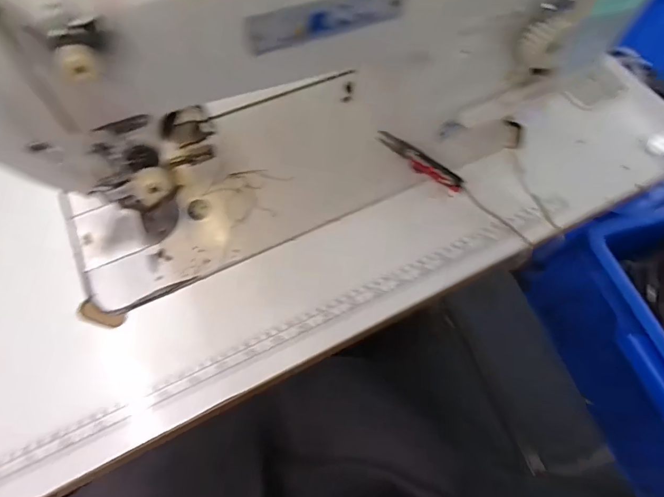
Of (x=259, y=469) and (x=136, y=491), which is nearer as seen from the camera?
(x=136, y=491)

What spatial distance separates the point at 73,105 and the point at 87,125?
1.6 cm

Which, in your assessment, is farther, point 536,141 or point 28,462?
point 536,141

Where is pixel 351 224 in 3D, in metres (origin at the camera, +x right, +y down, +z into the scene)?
(0.021, -0.027, 0.417)

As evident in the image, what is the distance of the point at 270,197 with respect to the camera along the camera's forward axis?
0.408 m

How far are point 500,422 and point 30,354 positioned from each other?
919 mm

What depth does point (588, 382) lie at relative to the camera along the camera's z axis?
55.3 centimetres

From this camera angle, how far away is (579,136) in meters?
0.450

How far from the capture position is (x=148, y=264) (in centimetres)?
36.7

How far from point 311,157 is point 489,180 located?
19.7cm

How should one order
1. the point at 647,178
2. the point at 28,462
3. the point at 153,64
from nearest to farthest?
the point at 153,64, the point at 28,462, the point at 647,178

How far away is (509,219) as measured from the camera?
0.402 m

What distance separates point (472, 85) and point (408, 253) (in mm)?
173

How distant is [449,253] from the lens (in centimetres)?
37.9

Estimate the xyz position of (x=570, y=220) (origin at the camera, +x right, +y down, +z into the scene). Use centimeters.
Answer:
(24.3, -2.9, 39.3)

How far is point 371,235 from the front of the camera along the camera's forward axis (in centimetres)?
41.5

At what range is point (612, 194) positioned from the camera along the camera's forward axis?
410 mm

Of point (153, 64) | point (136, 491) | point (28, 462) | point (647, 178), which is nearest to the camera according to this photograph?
point (153, 64)

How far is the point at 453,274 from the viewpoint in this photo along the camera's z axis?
0.369 metres

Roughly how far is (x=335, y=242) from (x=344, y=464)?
0.269 meters

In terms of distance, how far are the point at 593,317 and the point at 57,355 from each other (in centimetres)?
72.4

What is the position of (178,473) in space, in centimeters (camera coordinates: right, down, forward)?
(-15.6, 23.0, 39.2)

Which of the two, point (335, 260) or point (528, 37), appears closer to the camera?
point (528, 37)
